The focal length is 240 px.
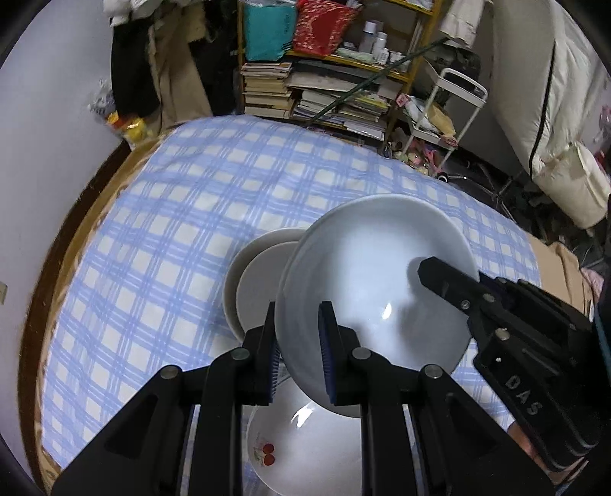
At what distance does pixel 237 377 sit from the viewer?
0.07 meters

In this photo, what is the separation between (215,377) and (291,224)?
263 mm

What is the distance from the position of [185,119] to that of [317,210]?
939mm

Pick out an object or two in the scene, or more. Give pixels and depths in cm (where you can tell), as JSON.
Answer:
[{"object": "white trolley", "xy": [439, 115], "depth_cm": 64.8}, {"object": "smaller white bowl", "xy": [260, 282], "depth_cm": 21.8}, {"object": "cream padded cover", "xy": [565, 160]}, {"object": "large pale bowl", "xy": [378, 290], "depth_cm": 14.3}, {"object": "checked table", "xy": [183, 229], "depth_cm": 29.0}]

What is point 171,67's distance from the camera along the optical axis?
61.6 cm

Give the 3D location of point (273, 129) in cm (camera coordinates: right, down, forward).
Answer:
(-5.6, -23.1, 41.4)

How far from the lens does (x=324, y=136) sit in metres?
0.42

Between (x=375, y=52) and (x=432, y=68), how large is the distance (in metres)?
0.26

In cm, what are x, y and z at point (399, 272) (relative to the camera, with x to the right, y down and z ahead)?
(6.2, 1.5, 14.0)

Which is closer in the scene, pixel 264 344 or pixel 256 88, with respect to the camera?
pixel 264 344

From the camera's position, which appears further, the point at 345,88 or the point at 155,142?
the point at 345,88

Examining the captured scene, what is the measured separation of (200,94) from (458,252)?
105.1 centimetres

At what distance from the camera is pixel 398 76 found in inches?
26.57

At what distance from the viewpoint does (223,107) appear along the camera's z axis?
2.996ft

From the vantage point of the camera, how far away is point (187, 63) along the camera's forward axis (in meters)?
0.62

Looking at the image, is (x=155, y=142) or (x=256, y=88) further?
(x=256, y=88)

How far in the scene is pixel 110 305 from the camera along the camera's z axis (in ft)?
0.78

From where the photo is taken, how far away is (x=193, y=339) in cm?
23.6
